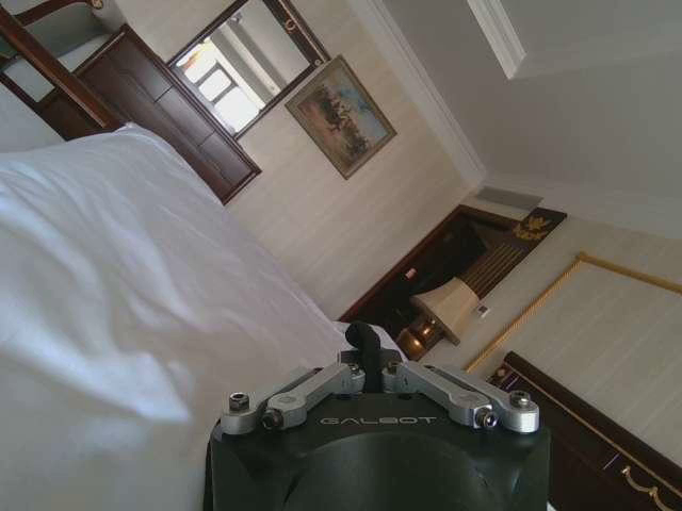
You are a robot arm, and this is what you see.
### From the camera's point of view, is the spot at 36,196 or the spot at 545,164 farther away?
That would be the spot at 545,164.

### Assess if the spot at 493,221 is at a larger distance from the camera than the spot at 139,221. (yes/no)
yes

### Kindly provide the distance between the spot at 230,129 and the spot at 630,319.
Estimated: 2.84 m.

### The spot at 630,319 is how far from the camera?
I'd estimate 2.16 m.

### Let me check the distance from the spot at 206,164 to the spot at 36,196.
Roughly 2.63 m in a straight line.

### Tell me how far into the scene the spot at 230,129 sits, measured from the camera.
3.14 m or so.

